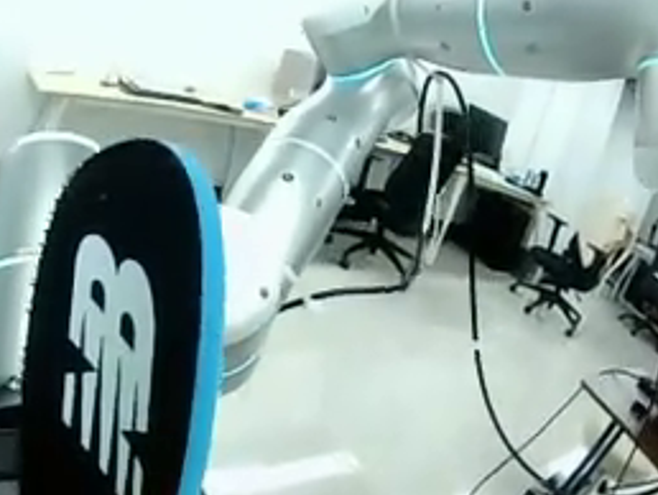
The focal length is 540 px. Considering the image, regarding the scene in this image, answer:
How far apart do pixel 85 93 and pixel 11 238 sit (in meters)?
2.257

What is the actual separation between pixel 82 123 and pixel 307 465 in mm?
2222

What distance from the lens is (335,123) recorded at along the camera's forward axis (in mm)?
543

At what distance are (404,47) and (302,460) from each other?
4.566 feet

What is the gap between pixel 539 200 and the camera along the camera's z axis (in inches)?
172.91

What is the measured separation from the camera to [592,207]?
489.7cm

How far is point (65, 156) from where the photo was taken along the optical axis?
32.8cm

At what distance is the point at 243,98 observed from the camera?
3.285m

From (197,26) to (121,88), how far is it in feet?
2.336

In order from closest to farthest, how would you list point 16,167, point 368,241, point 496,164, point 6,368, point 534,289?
point 6,368, point 16,167, point 368,241, point 534,289, point 496,164

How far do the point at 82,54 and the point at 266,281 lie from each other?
2803 mm

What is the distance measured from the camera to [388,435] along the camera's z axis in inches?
75.19

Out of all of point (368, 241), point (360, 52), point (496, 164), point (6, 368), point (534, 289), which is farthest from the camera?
point (496, 164)

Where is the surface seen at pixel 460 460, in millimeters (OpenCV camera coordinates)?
(551, 781, 1939)

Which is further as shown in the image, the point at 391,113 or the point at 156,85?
the point at 156,85

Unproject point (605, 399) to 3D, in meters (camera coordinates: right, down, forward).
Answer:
(0.619, 0.281, 1.020)

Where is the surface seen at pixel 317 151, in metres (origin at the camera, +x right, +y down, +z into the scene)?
(-0.008, -0.091, 0.511)

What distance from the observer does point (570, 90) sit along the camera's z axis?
15.098 feet

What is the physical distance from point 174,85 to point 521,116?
3.196 meters

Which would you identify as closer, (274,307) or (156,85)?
(274,307)

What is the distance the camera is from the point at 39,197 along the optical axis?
0.990ft

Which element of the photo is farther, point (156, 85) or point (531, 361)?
point (531, 361)

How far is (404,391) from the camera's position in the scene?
223.7cm
